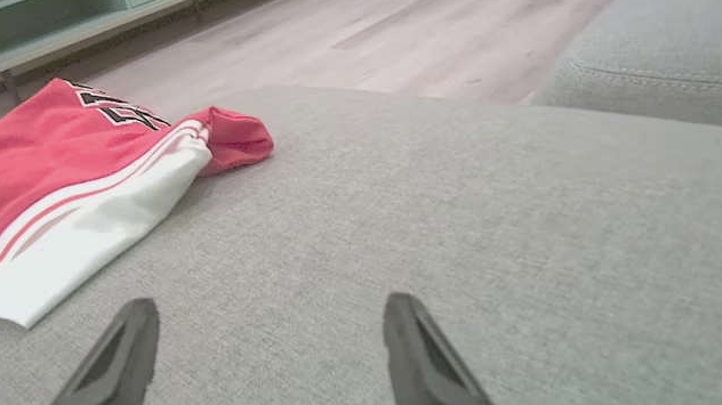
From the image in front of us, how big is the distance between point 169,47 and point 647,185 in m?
2.250

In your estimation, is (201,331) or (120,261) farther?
(120,261)

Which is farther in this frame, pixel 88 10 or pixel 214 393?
pixel 88 10

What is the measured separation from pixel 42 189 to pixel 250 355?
6.43 inches

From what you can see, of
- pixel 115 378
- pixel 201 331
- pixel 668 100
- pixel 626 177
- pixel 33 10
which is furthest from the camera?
pixel 33 10

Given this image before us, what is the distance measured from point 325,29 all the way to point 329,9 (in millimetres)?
303

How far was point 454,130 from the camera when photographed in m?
0.337

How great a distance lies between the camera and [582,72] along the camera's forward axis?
0.518m

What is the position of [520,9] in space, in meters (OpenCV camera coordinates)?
(0.478, -0.588, 1.919)

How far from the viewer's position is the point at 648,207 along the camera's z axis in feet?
0.772

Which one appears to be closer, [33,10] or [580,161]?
[580,161]

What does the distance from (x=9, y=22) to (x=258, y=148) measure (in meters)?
2.076

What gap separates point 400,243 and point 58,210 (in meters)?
0.169

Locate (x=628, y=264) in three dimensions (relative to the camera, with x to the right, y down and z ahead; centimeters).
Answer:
(8.8, 2.1, 20.4)

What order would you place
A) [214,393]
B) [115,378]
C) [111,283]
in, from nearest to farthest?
[115,378]
[214,393]
[111,283]

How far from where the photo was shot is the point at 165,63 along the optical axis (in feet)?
6.675

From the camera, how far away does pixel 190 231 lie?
0.864 feet

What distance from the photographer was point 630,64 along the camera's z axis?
1.625 ft

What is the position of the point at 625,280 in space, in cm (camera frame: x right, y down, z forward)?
(8.4, 2.6, 19.6)

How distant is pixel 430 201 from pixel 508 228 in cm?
3.9

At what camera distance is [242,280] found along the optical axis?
222 mm

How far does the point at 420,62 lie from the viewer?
163.9 cm

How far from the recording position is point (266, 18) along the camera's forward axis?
237.2cm
